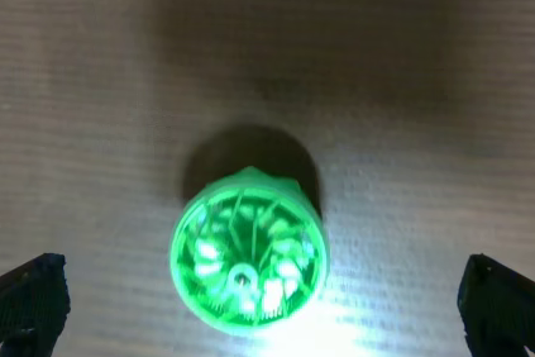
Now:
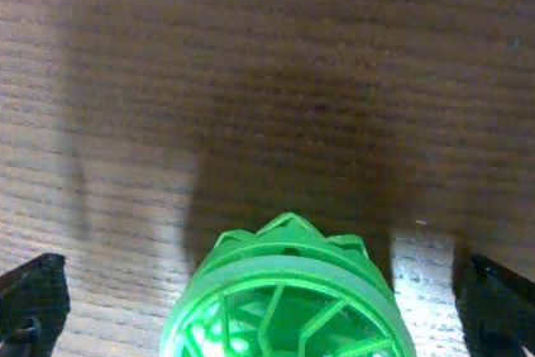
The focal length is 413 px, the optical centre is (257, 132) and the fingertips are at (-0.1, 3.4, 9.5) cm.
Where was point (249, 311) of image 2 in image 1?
[222, 215]
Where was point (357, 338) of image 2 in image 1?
[290, 225]
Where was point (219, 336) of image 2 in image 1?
[206, 234]
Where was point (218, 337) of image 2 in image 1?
[205, 235]
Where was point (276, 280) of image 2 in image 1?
[238, 191]
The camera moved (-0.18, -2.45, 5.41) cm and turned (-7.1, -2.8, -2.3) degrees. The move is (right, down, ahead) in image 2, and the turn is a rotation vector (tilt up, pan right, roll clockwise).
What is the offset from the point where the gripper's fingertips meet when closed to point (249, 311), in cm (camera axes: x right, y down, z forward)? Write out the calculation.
Same point in image 1: (222, 215)
Lens distortion: small
Without the rotation = (222, 215) rotated by (7.1, 2.8, 2.3) degrees = (240, 162)
Parallax in y = 162 - 311 = -149 px
Pixels from centre = 162 - 132 = 30 px
Depth = (focal length * move down - pixels from centre * move ahead) / parallax = (413 * (-2.45) - 30 * 5.41) / (-149) = (-1011.85 - 162.3) / (-149) = -1174.15 / (-149) = 7.9 cm
Right of the camera = (x - centre x) * depth / focal length = (249 - 257) * 7.9 / 413 = -0.2 cm
Down from the camera = (y - centre y) * depth / focal length = (311 - 132) * 7.9 / 413 = 3.4 cm
From the fingertips = (right, down, depth) - fingertips = (-0.2, 3.4, 7.9) - (-0.1, 3.4, 9.5) = (-0.1, 0.0, -1.6) cm
Would closing now pinch that exact spot? yes
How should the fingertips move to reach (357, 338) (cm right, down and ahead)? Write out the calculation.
Same point in image 1: (290, 225)
Lens distortion: small
Without the rotation = (290, 225) rotated by (7.1, 2.8, 2.3) degrees = (307, 174)
Parallax in y = 174 - 338 = -164 px
Pixels from centre = 174 - 132 = 42 px
Depth = (focal length * move down - pixels from centre * move ahead) / parallax = (413 * (-2.45) - 42 * 5.41) / (-164) = (-1011.85 - 227.22) / (-164) = -1239.07 / (-164) = 7.6 cm
Right of the camera = (x - centre x) * depth / focal length = (357 - 257) * 7.6 / 413 = 1.8 cm
Down from the camera = (y - centre y) * depth / focal length = (338 - 132) * 7.6 / 413 = 3.8 cm
From the fingertips = (right, down, depth) - fingertips = (1.8, 3.8, 7.6) - (-0.1, 3.4, 9.5) = (1.9, 0.4, -1.9) cm
Would closing now pinch that exact spot? yes
